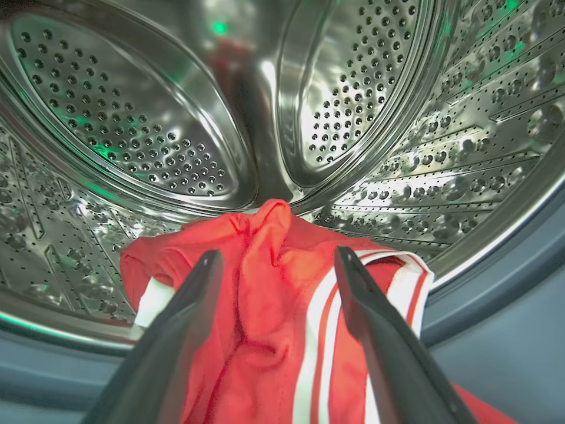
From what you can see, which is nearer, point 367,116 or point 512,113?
point 512,113

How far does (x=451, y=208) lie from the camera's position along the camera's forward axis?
30.1 centimetres

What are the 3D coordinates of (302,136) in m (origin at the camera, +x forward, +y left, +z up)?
(0.402, -0.027, 0.106)

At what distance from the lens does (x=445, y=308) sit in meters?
0.16

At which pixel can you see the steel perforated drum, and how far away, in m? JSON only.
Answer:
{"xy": [116, 118], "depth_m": 0.364}

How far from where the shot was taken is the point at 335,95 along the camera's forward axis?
37.7 centimetres

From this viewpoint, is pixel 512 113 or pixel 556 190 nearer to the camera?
pixel 556 190

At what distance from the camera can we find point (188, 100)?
1.179 feet

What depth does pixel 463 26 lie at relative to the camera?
30.5cm

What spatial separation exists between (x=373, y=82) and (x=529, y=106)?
184mm

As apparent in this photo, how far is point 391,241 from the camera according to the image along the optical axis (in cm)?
33.4

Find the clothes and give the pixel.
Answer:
(264, 305)

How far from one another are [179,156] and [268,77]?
0.550ft

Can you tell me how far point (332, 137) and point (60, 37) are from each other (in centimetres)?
34.3

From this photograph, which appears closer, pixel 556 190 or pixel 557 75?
pixel 556 190

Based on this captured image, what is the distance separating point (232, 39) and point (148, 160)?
0.20m

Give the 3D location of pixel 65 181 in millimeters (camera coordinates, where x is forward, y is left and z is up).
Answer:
(337, 258, 36)

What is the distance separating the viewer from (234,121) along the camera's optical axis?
0.38 meters

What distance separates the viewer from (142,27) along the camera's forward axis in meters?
0.29
